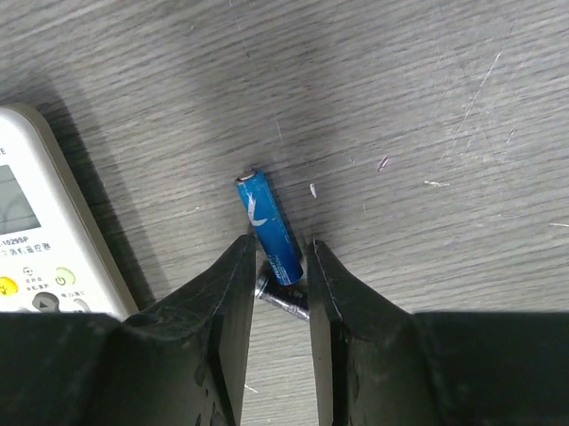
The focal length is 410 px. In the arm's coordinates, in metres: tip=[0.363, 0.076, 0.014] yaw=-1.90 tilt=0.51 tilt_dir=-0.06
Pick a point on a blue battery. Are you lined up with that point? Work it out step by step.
Blue battery: at (269, 222)
Where the gripper would land: (279, 247)
Error right in the picture ≈ -0.003 m
Error up in the picture ≈ 0.012 m
Picture right, in the arm's axes = (cos(yaw), sin(yaw)) = (cos(-1.90), sin(-1.90)) = (-0.323, -0.946)
Picture up, in the arm's axes = (-sin(yaw), cos(yaw)) = (0.946, -0.323)
Move = error right · picture right + error up · picture up = -0.003 · (-0.323, -0.946) + 0.012 · (0.946, -0.323) = (0.012, -0.001) m
New position = tip + move = (0.363, 0.076) + (0.012, -0.001) = (0.375, 0.075) m
Length of the move = √(0.012² + (-0.001)²) = 0.012 m
Lined up (within 0.02 m)? 0.012 < 0.02, so yes
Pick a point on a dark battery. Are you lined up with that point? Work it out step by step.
Dark battery: at (286, 300)
Where the gripper would land: (279, 247)
Error right in the picture ≈ 0.004 m
Error up in the picture ≈ -0.020 m
Picture right, in the arm's axes = (cos(yaw), sin(yaw)) = (cos(-1.90), sin(-1.90)) = (-0.323, -0.946)
Picture up, in the arm's axes = (-sin(yaw), cos(yaw)) = (0.946, -0.323)
Move = error right · picture right + error up · picture up = 0.004 · (-0.323, -0.946) + (-0.020) · (0.946, -0.323) = (-0.020, 0.003) m
New position = tip + move = (0.363, 0.076) + (-0.020, 0.003) = (0.343, 0.079) m
Length of the move = √((-0.020)² + 0.003²) = 0.02022 m
Lined up (within 0.02 m)? 0.02022 ≥ 0.02, so no
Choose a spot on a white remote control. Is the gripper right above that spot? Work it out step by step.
White remote control: at (18, 218)
Where the gripper would land: (279, 247)
Error right in the picture ≈ -0.085 m
Error up in the picture ≈ 0.015 m
Picture right, in the arm's axes = (cos(yaw), sin(yaw)) = (cos(-1.90), sin(-1.90)) = (-0.323, -0.946)
Picture up, in the arm's axes = (-sin(yaw), cos(yaw)) = (0.946, -0.323)
Move = error right · picture right + error up · picture up = -0.085 · (-0.323, -0.946) + 0.015 · (0.946, -0.323) = (0.042, 0.076) m
New position = tip + move = (0.363, 0.076) + (0.042, 0.076) = (0.405, 0.152) m
Length of the move = √(0.042² + 0.076²) = 0.087 m
Lined up (within 0.02 m)? 0.087 ≥ 0.02, so no
